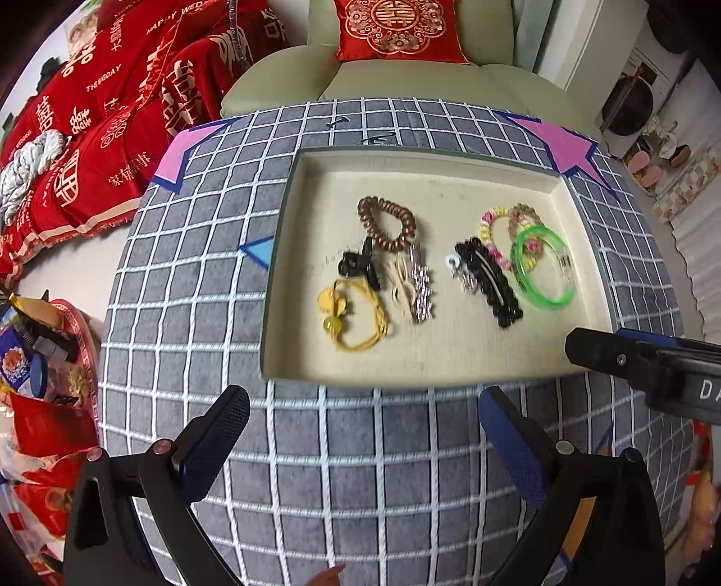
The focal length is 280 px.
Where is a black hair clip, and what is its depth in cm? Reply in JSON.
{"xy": [354, 265], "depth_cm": 20.6}
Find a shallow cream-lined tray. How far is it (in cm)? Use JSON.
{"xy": [462, 346], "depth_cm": 20.0}
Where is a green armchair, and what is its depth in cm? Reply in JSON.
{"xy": [309, 72], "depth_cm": 49.5}
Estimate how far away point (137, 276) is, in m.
0.23
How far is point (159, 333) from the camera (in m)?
0.21
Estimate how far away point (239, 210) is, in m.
0.25
